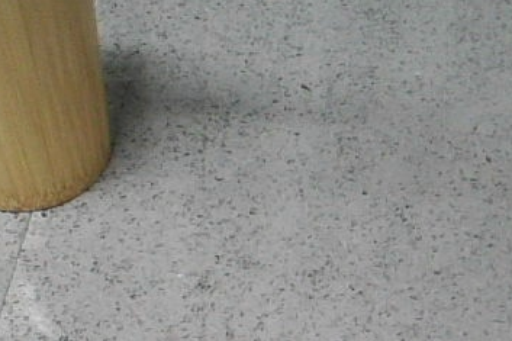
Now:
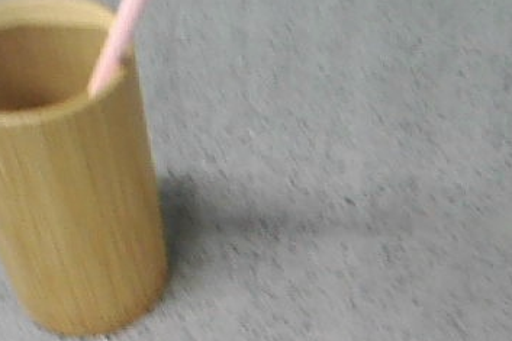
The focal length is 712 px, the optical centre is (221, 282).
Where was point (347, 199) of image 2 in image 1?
[303, 85]
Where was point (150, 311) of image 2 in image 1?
[89, 188]
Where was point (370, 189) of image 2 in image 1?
[327, 76]
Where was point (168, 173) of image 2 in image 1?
[114, 45]
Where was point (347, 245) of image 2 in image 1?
[299, 132]
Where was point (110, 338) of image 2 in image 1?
[45, 214]
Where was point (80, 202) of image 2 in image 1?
[11, 51]
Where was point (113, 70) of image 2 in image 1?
out of view
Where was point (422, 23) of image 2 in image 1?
out of view
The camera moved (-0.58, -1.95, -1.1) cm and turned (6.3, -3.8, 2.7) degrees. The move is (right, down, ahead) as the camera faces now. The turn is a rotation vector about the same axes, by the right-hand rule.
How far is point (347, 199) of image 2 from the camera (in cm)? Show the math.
In image 1: (303, 85)
Lens distortion: small
Without the rotation = (303, 85) rotated by (-6.3, 3.8, -2.7) degrees = (341, 161)
Parallax in y = 161 − 199 = -38 px
Pixels from centre = 161 − 282 = -121 px
Depth = (focal length × move down − pixels from centre × move ahead) ÷ parallax = (712 × (-1.95) − (-121) × (-1.1)) ÷ (-38) = (-1388.4 − 133.1) ÷ (-38) = -1521.5 ÷ (-38) = 40.0 cm
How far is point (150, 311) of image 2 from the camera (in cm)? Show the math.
In image 1: (89, 188)
Lens distortion: small
Without the rotation = (89, 188) rotated by (-6.3, 3.8, -2.7) degrees = (136, 272)
Parallax in y = 272 − 311 = -39 px
Pixels from centre = 272 − 282 = -10 px
Depth = (focal length × move down − pixels from centre × move ahead) ÷ parallax = (712 × (-1.95) − (-10) × (-1.1)) ÷ (-39) = (-1388.4 − 11) ÷ (-39) = -1399.4 ÷ (-39) = 35.9 cm
